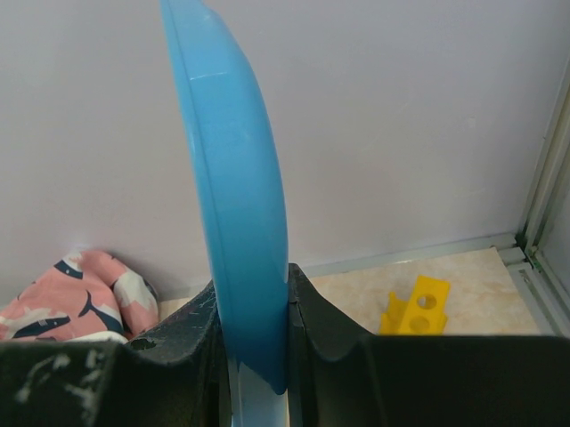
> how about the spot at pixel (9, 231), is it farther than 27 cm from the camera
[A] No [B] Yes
[B]
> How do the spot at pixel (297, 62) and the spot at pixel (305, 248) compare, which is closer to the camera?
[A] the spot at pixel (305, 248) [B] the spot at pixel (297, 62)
[B]
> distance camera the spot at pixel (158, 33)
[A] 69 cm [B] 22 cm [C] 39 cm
[C]
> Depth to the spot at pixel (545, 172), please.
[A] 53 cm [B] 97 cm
[A]
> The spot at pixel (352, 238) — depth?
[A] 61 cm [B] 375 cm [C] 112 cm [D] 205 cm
[A]
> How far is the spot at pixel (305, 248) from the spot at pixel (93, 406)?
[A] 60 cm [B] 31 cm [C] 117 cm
[A]
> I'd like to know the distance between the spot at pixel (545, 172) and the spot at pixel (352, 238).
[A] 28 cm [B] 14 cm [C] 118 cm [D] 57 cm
[A]
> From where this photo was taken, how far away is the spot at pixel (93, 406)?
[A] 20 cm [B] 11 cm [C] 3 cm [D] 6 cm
[C]
